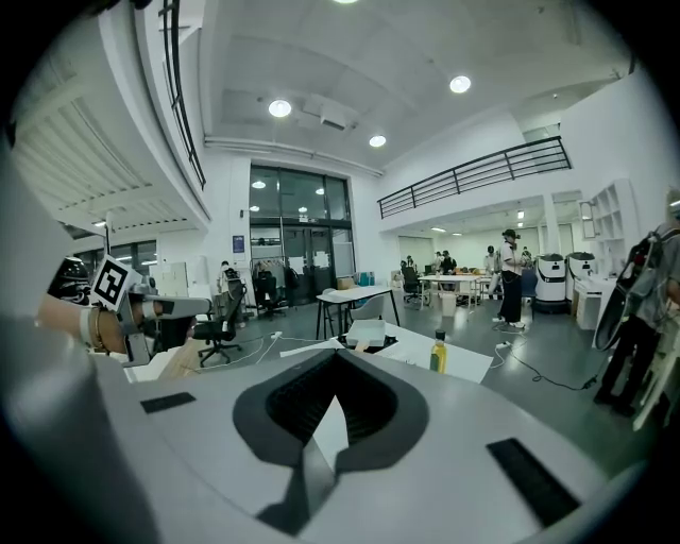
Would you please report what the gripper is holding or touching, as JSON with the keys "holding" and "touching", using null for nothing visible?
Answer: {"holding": null, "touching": null}
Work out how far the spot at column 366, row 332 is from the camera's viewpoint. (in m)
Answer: Around 0.75 m
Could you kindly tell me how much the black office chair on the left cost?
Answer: Sorry, the photo can't show its price.
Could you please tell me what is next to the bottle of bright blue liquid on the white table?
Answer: The liquid in the bottle on the table is actually yellow, not blue, and a pale, shallow container sits near it.
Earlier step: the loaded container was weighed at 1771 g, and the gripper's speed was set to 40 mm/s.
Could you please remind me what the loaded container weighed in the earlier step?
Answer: The loaded container weighed 1771 g.
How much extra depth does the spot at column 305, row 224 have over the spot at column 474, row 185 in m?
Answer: Around 1.87 m
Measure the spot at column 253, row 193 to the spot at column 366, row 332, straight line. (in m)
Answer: Around 5.11 m
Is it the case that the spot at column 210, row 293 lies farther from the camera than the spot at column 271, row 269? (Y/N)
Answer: N
